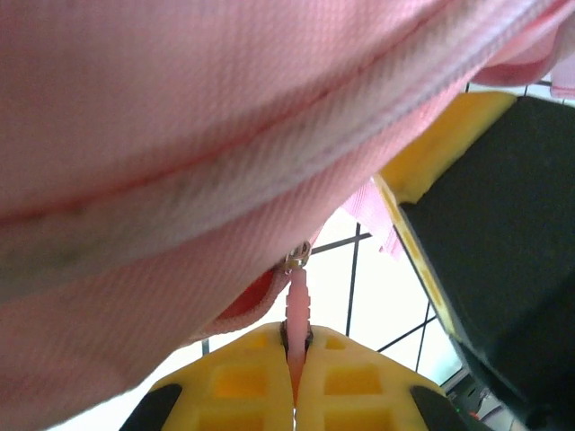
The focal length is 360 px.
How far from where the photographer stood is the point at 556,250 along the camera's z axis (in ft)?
0.221

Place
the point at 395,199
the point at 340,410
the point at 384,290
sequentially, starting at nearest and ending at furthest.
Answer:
the point at 340,410
the point at 395,199
the point at 384,290

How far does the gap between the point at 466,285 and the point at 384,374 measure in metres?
0.024

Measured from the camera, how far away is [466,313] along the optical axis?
70 mm

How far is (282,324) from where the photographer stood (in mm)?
89

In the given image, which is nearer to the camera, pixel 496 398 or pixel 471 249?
pixel 471 249

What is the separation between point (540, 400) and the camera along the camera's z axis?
69 millimetres

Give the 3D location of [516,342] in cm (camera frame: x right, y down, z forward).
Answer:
(4.4, 2.4, 6.8)

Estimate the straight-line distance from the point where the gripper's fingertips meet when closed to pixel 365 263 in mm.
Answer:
140

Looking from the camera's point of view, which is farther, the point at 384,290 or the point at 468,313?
the point at 384,290

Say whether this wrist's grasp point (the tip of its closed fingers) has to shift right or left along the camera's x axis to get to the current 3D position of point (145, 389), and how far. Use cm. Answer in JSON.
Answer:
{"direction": "left", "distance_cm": 6.2}

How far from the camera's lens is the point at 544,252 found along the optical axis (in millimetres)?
68

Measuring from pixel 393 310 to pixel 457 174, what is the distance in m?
0.210

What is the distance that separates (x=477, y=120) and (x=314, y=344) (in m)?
0.061

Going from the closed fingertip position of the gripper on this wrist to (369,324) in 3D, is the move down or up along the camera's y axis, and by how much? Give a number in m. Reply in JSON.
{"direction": "down", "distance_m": 0.041}

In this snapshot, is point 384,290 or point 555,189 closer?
point 555,189

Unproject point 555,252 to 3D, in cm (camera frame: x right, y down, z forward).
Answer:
(5.2, 0.7, 6.7)

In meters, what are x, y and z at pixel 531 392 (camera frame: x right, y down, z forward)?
(0.048, 0.034, 0.069)

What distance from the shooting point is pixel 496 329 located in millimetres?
68

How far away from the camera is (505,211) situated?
0.071 meters

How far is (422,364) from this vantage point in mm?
324

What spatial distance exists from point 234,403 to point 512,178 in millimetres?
68

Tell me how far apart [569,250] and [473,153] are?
0.084 feet

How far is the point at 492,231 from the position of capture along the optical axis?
0.071 m

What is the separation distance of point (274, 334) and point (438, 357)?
0.317m

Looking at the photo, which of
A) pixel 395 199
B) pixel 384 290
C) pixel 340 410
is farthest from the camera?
pixel 384 290

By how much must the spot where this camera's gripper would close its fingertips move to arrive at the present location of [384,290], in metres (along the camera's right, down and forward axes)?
(0.067, 0.017, 0.154)
